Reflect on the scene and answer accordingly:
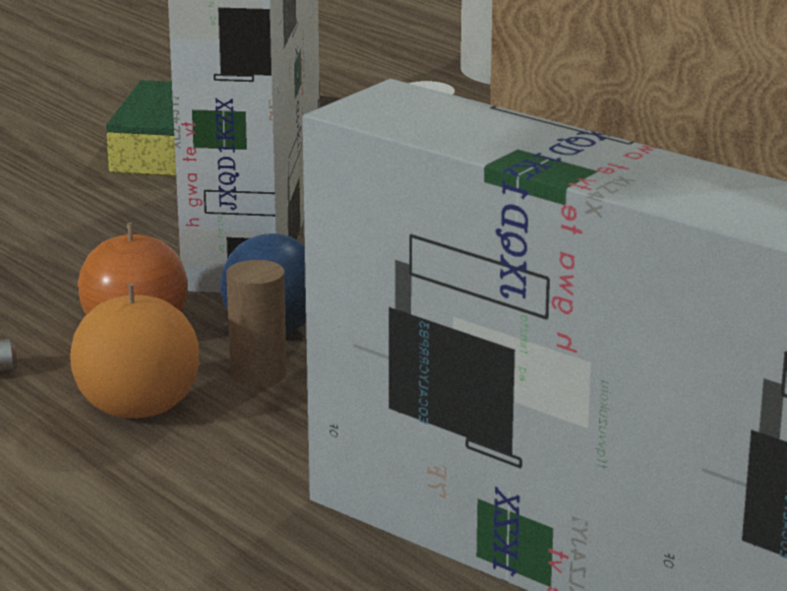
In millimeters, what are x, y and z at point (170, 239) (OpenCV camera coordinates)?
(-137, -34, 1278)

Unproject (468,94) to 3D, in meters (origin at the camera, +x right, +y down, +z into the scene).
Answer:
(0.055, -0.147, 1.520)

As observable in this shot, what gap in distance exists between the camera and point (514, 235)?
2.817 ft

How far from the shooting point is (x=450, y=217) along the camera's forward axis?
87.7cm

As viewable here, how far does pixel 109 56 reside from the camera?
159.7 cm

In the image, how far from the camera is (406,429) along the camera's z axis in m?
0.937

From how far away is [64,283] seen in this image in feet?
4.002

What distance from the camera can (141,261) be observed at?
1.124m

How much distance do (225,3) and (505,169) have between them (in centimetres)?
33.0

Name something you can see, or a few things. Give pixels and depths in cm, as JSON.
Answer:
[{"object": "cylinder", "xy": [257, 322], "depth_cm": 108.5}]

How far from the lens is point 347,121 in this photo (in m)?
0.903

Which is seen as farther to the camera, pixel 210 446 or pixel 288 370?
pixel 288 370

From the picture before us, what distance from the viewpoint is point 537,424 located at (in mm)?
886

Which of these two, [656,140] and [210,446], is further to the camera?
[210,446]

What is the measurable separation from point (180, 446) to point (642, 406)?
0.945 feet

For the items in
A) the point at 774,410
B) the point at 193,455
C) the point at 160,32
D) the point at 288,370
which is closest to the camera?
the point at 774,410

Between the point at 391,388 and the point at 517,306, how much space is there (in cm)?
9.1

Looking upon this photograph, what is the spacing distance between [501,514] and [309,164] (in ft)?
0.580
